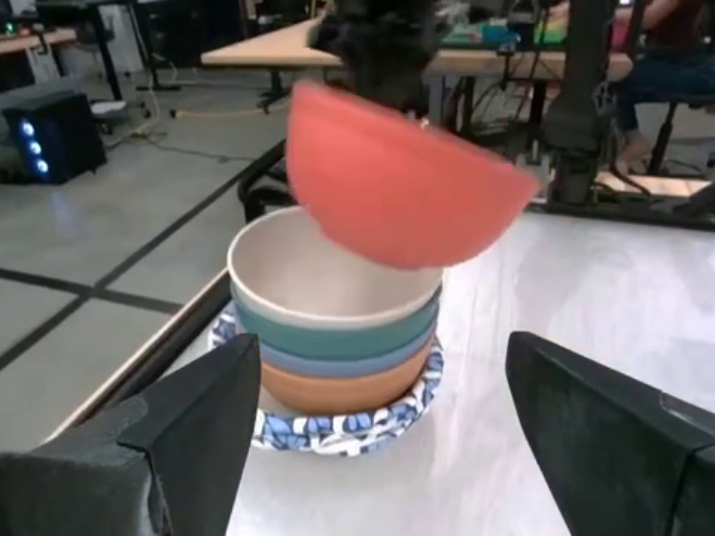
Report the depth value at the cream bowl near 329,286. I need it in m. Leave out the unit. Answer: 0.41
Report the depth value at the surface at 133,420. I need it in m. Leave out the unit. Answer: 0.06
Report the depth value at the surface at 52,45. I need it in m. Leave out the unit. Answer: 3.18
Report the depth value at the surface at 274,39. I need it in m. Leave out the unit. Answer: 2.35
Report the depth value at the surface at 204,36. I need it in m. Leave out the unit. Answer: 4.56
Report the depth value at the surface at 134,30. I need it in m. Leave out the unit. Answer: 4.29
